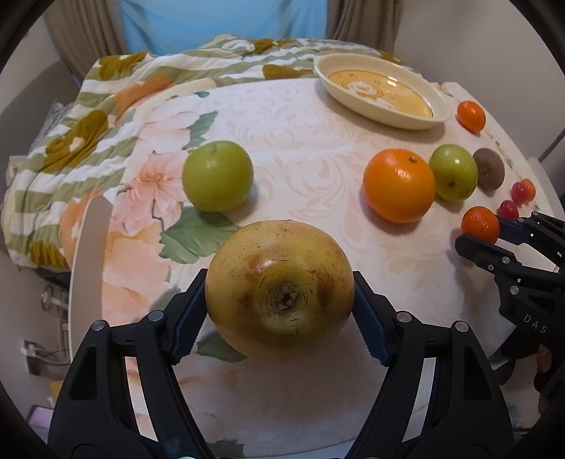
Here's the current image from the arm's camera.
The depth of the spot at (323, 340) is 0.077 metres.
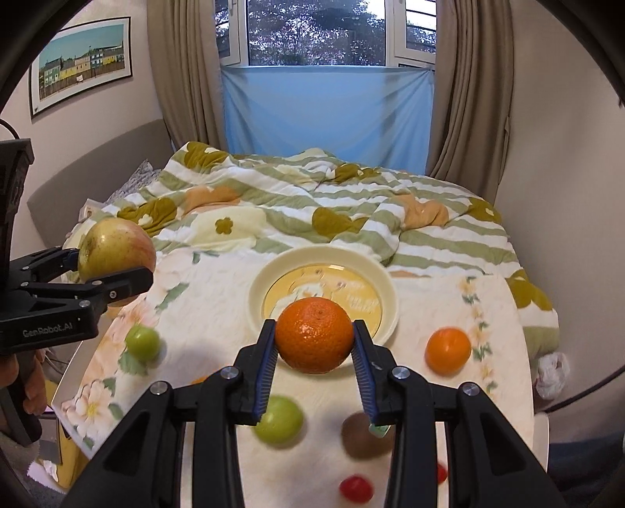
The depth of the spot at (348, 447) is 0.177 metres.
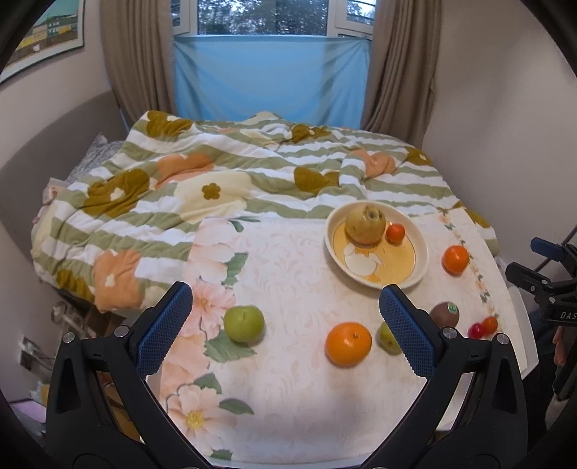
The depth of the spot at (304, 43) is 1.088 metres.
